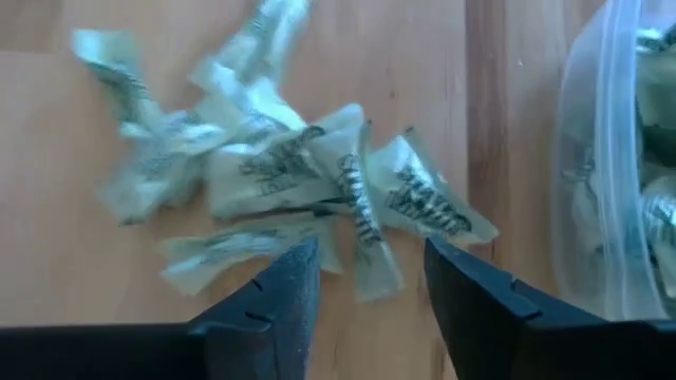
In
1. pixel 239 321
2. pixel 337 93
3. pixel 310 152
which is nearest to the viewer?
pixel 239 321

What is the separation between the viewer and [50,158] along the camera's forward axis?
0.450 feet

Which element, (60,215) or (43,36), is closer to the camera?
(60,215)

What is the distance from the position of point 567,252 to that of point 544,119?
54 millimetres

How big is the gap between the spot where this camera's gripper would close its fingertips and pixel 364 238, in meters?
0.010

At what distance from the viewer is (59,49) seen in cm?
15.0

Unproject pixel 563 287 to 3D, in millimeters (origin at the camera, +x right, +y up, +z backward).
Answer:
(80, -35, -123)

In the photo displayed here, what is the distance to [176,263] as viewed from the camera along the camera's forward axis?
12.4cm

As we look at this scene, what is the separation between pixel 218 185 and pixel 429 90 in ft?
0.305

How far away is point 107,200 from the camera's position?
118 millimetres

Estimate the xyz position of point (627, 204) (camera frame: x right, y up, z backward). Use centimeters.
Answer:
(8.1, -0.4, -9.6)

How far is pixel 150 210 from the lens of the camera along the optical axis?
0.118m

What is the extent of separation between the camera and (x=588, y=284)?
0.115 meters

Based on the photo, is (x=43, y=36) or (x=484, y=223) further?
(x=43, y=36)

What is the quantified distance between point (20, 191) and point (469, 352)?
0.170m

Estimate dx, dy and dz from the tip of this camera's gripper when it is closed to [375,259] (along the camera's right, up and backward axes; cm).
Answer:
(0.2, -0.6, -1.7)

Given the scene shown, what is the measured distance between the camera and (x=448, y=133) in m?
0.139

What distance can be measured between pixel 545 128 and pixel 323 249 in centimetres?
10.2

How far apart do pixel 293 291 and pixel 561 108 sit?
135 mm

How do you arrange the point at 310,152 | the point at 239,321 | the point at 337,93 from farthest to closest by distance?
the point at 337,93 > the point at 310,152 > the point at 239,321

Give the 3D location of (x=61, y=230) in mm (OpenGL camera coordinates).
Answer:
(-108, -15, -130)

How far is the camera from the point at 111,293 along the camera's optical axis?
12.4cm

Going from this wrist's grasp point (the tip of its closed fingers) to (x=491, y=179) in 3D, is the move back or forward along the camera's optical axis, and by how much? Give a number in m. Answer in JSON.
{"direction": "forward", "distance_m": 0.024}

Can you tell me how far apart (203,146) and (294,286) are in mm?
72

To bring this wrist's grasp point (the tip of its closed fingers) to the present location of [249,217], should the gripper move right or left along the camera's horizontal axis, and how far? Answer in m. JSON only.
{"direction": "left", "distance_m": 0.044}

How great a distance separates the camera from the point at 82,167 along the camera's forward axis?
0.447 ft
